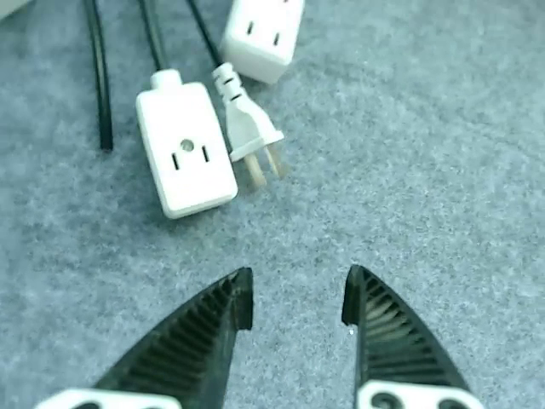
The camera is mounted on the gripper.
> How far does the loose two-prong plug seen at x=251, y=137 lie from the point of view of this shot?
6.4 in
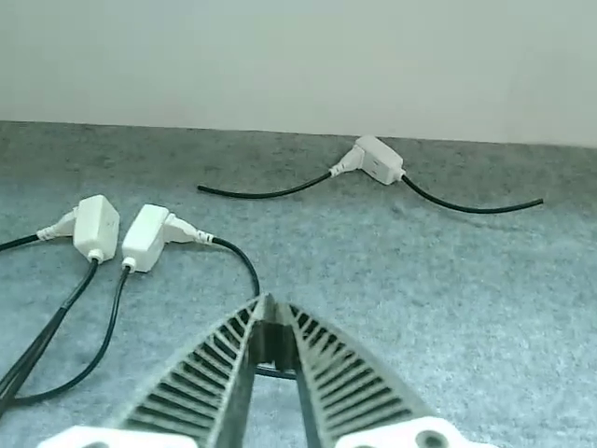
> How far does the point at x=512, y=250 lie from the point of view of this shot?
13.9 in
